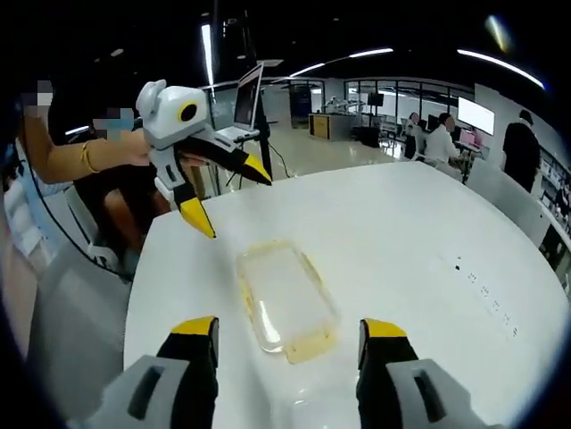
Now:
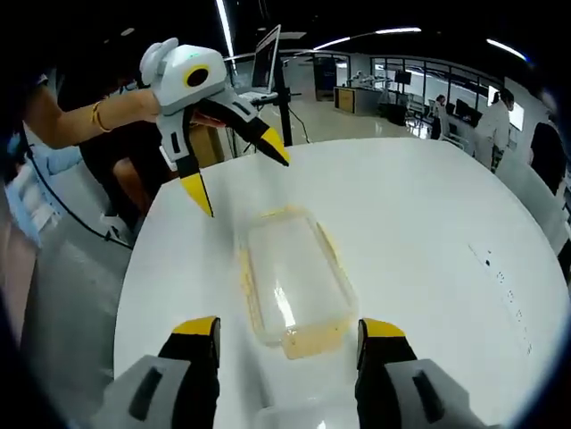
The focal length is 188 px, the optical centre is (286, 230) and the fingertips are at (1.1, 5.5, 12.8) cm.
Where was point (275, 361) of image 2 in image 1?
[277, 367]
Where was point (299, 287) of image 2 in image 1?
[291, 305]
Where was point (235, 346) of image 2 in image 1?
[242, 358]
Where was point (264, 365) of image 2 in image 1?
[267, 371]
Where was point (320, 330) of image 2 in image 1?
[315, 337]
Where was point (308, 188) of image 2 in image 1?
[292, 221]
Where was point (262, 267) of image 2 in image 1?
[258, 290]
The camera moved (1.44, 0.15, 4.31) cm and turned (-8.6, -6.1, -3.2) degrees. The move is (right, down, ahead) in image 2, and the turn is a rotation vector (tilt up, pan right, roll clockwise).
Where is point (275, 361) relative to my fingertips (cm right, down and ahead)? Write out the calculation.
In image 1: (277, 367)
Lens distortion: too large to triangulate
Estimated depth ≈ 14.5 cm
Right of the camera ≈ -1.1 cm
Down from the camera ≈ 12.2 cm
From the fingertips = (right, down, depth) - fingertips = (-1.1, 12.2, 14.5) - (1.1, 5.5, 12.8) = (-2.2, 6.7, 1.7) cm
Between the fingers? no
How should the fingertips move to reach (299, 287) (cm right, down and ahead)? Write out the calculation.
In image 1: (291, 305)
Lens distortion: too large to triangulate
Estimated depth ≈ 19.9 cm
Right of the camera ≈ 1.4 cm
Down from the camera ≈ 6.2 cm
From the fingertips = (right, down, depth) - fingertips = (1.4, 6.2, 19.9) - (1.1, 5.5, 12.8) = (0.3, 0.7, 7.1) cm
Between the fingers? no
